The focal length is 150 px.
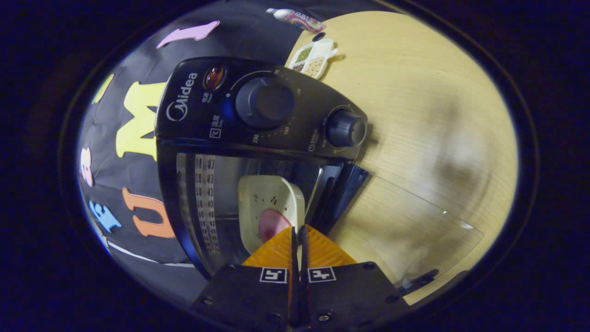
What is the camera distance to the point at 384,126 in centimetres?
14.8

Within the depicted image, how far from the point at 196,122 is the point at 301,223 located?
0.130 metres

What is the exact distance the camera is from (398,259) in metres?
0.110

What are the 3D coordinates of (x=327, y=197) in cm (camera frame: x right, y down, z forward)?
(3.8, 3.8, 17.1)

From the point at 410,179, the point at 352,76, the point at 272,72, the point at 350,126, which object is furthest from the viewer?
the point at 352,76

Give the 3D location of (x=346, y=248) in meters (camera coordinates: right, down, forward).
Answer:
(0.074, 0.130, 0.176)

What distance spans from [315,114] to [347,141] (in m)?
0.034

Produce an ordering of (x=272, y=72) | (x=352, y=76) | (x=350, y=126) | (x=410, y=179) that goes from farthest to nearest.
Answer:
(x=352, y=76) → (x=410, y=179) → (x=350, y=126) → (x=272, y=72)

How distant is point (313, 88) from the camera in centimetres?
9.0

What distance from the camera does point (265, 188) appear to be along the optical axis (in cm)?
18.3

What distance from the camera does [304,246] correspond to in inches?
3.97

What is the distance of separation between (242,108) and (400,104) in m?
0.170

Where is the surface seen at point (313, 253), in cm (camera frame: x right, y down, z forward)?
(1.3, 6.9, 8.9)

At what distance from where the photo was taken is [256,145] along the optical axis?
0.086 meters

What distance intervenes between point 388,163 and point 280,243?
146 millimetres

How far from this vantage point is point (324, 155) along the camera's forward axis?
0.399ft

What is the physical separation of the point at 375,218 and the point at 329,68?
0.294 m

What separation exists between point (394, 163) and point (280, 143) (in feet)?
0.424

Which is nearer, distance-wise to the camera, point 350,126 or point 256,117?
point 256,117

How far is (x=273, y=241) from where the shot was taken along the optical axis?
0.109 meters

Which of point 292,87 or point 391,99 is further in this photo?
point 391,99

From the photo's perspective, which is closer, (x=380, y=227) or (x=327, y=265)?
(x=327, y=265)

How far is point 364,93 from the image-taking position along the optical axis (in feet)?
0.543
